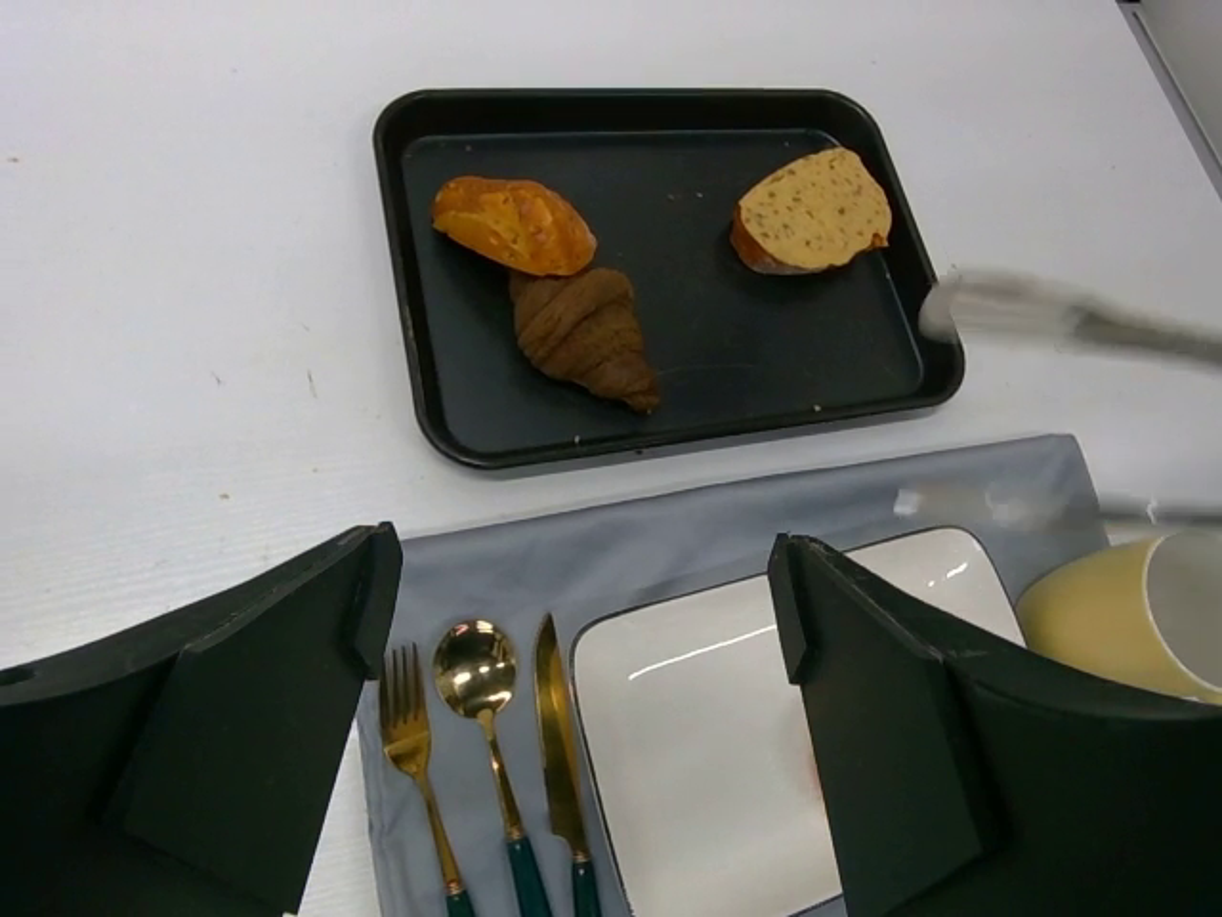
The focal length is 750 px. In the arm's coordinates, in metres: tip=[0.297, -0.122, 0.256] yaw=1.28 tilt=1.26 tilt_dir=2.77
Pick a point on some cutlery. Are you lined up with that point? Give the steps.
Cutlery: pixel (472, 660)
Spot straight below the gripper: (483, 668)
Gap right in the picture ≈ -0.005 m
Gap up in the picture ≈ 0.004 m
Picture right, in the arm's axes = (cos(yaw), sin(yaw)) = (cos(1.28), sin(1.28)) = (0.287, 0.958)
Picture up, in the arm's axes = (-sin(yaw), cos(yaw)) = (-0.958, 0.287)
Move = gap right · picture right + gap up · picture up = -0.005 · (0.287, 0.958) + 0.004 · (-0.958, 0.287) = (-0.005, -0.004) m
Goal = tip + move = (0.297, -0.122) + (-0.005, -0.004) = (0.292, -0.126) m
Distance to move = √((-0.005)² + (-0.004)²) = 0.006 m
Lined up (within 0.02 m)? 0.006 < 0.02, so yes
